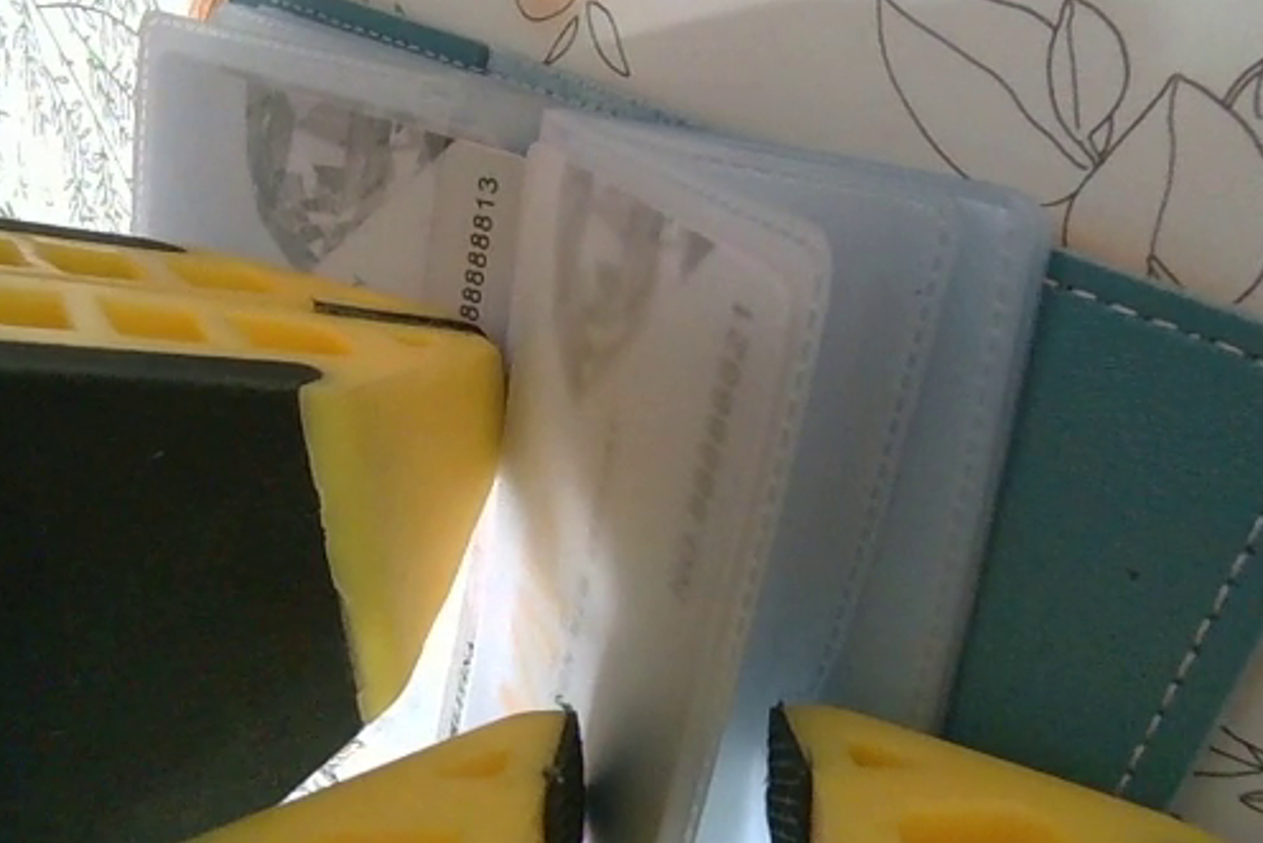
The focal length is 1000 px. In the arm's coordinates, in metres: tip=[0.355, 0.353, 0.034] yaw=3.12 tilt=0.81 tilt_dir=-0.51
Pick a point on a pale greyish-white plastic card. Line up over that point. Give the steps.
Pale greyish-white plastic card: pixel (696, 403)
Going straight down, the gripper lands at: (677, 752)
Error right in the image ≈ 0.007 m
Error up in the image ≈ 0.034 m
Image right, in the arm's axes = (cos(yaw), sin(yaw)) = (cos(3.12), sin(3.12)) = (-1.000, 0.022)
Image up, in the arm's axes = (-sin(yaw), cos(yaw)) = (-0.022, -1.000)
Move = error right × image right + error up × image up = 0.007 × (-1.000, 0.022) + 0.034 × (-0.022, -1.000) = (-0.008, -0.034) m
Target = tip + move = (0.355, 0.353) + (-0.008, -0.034) = (0.347, 0.319) m
Length of the move = √((-0.008)² + (-0.034)²) = 0.035 m
Lined up already (within 0.02 m)? 0.035 ≥ 0.02, so no
